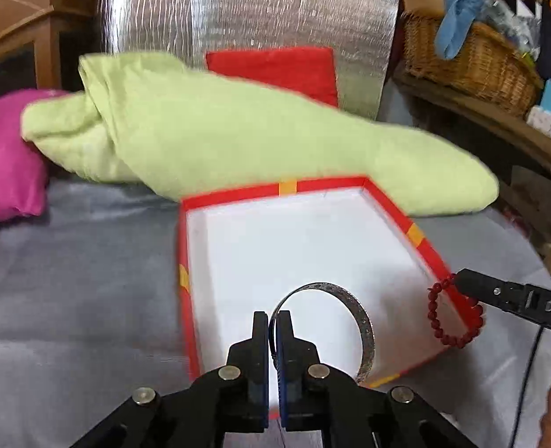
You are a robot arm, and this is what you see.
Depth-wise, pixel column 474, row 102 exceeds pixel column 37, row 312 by 0.33 m.
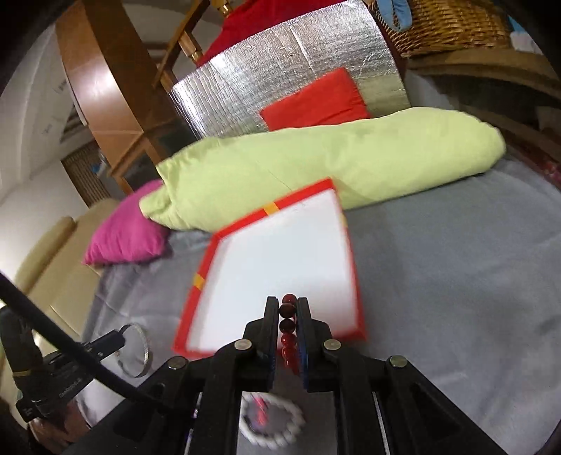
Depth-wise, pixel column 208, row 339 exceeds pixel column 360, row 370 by 0.21 m.
